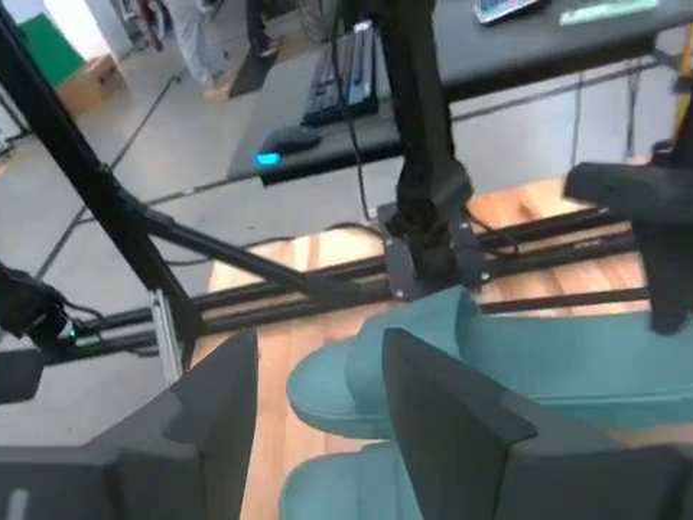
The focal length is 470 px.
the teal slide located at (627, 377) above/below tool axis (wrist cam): Down by 11.0 cm
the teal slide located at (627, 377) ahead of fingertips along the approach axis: 14.6 cm
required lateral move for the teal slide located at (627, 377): Right
